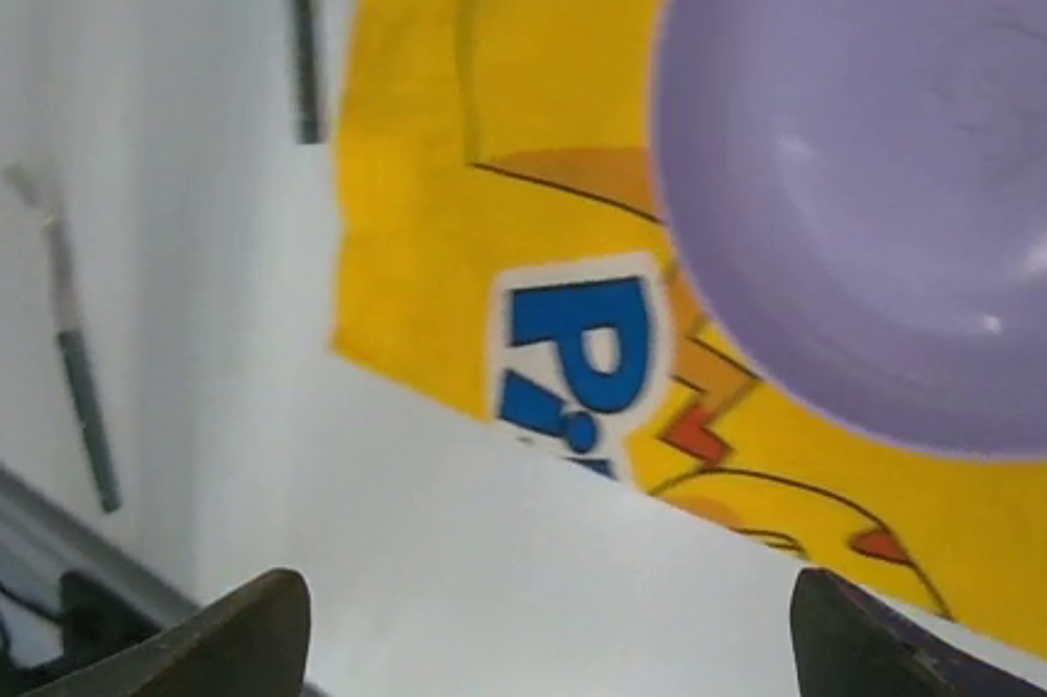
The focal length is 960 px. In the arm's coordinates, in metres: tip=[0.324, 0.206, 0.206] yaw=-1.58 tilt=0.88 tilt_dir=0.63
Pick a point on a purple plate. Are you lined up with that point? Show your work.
Purple plate: at (1004, 123)
Going straight down, the gripper lands at: (881, 435)
Gap right in the picture: about 0.022 m
Gap up in the picture: about 0.088 m
Picture right, in the arm's axes = (cos(yaw), sin(yaw)) = (cos(-1.58), sin(-1.58)) = (-0.009, -1.000)
Picture up, in the arm's axes = (-sin(yaw), cos(yaw)) = (1.000, -0.009)
Move = gap right * picture right + gap up * picture up = 0.022 * (-0.009, -1.000) + 0.088 * (1.000, -0.009) = (0.088, -0.023) m
Goal = tip + move = (0.324, 0.206) + (0.088, -0.023) = (0.412, 0.183) m
Distance to move = sqrt(0.088^2 + (-0.023)^2) = 0.091 m
Lined up (within 0.02 m)? 0.091 >= 0.02, so no
